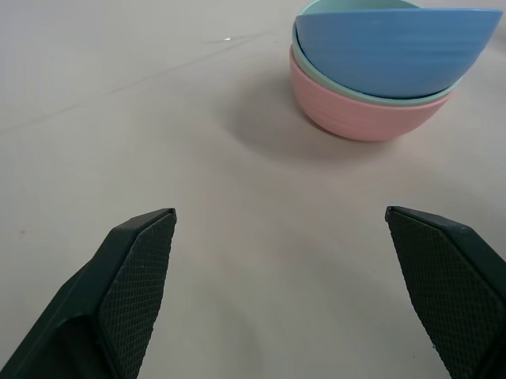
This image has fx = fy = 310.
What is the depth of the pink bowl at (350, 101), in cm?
23.2
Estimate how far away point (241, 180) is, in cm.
23.4
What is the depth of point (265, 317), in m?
0.167
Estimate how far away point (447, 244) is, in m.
0.071
